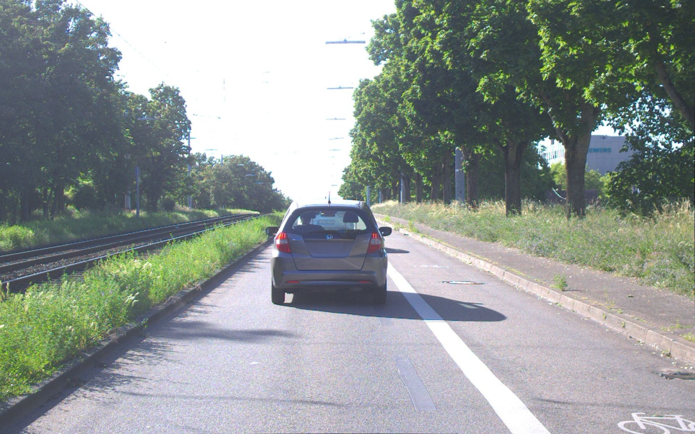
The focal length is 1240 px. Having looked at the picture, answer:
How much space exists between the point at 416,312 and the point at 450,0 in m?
16.3

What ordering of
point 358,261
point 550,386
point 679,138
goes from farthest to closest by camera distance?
point 679,138
point 358,261
point 550,386

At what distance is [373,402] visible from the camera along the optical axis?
9196 millimetres

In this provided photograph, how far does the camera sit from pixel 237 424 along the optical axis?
8187 millimetres

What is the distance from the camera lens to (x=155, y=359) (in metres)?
11.5

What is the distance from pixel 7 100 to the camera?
59.7 m

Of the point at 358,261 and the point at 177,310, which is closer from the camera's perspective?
the point at 177,310

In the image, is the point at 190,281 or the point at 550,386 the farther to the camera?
the point at 190,281

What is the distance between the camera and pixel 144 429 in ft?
26.4

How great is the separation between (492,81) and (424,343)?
943 inches

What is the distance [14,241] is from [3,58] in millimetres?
25472

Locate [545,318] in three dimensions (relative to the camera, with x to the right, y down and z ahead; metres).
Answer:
(2.59, 1.36, 16.03)

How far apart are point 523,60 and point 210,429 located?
27.4m

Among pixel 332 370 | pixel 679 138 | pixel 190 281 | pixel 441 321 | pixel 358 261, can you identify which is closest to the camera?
pixel 332 370

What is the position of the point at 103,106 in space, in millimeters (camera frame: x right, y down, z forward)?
(-14088, -6128, 72389)

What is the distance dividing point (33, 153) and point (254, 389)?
59560 millimetres

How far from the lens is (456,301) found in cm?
1833

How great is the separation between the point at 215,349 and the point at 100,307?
123 cm

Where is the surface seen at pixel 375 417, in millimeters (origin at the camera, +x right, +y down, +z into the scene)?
(210, 1408, 8589)

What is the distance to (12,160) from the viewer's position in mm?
63163

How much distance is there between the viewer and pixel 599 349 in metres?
12.7

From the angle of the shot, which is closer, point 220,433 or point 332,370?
point 220,433

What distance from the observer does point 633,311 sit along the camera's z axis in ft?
50.6
